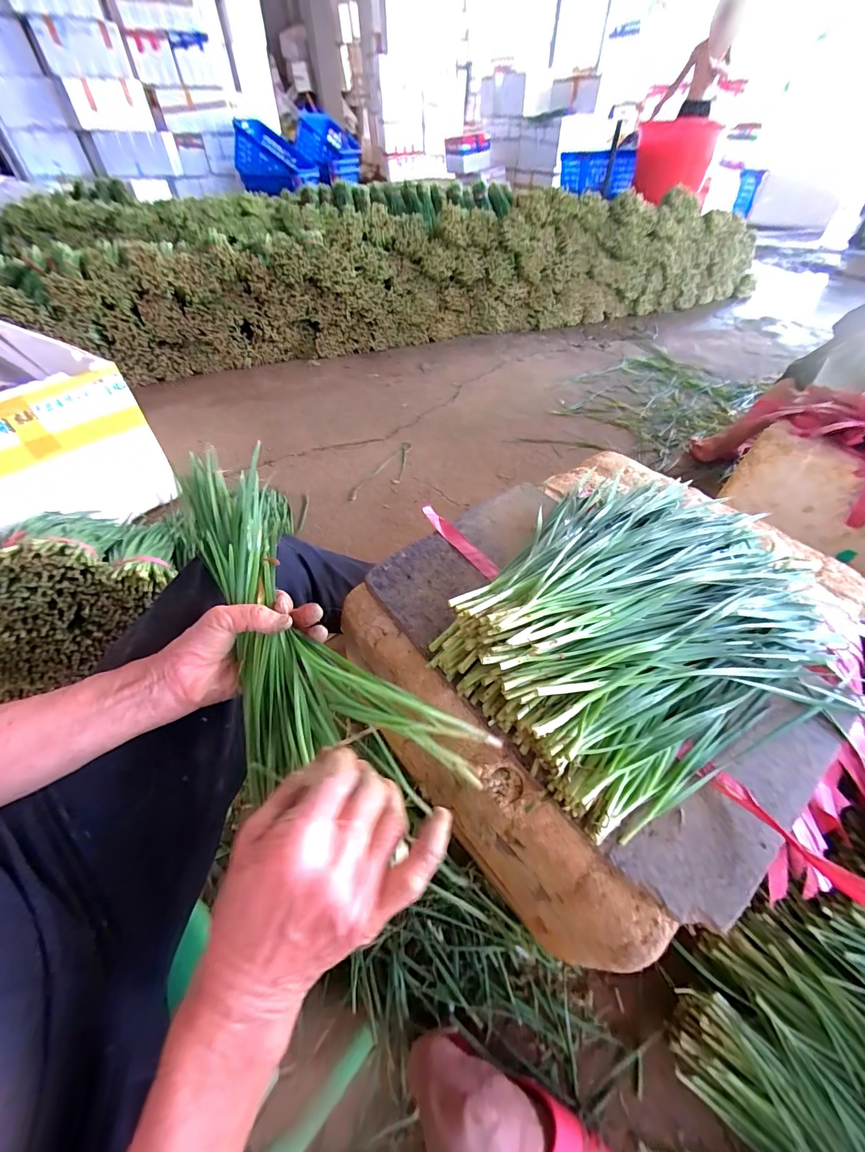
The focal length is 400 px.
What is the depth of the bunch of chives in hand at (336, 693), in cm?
35.3
